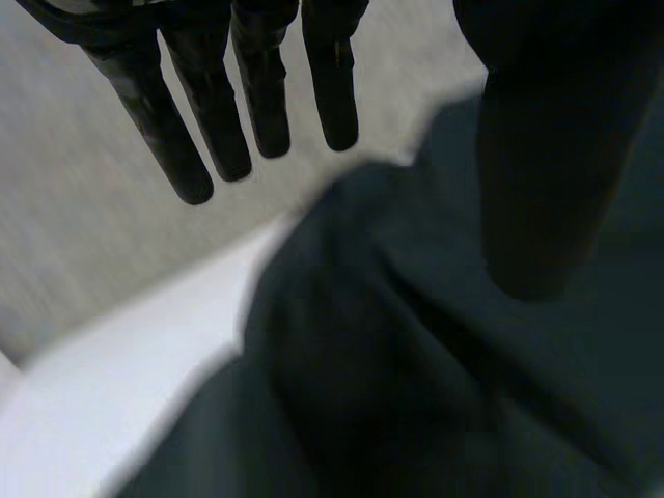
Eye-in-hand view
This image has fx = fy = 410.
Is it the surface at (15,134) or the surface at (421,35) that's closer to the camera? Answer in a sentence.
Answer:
Depth-wise, of the surface at (15,134) and the surface at (421,35), the nearer is the surface at (15,134).
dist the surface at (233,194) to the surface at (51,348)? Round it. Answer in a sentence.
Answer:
The Euclidean distance from the surface at (233,194) to the surface at (51,348) measures 40 centimeters.
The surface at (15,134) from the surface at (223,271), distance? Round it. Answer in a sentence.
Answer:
In the real scene, the surface at (15,134) and the surface at (223,271) are separated by 36 centimeters, point to point.
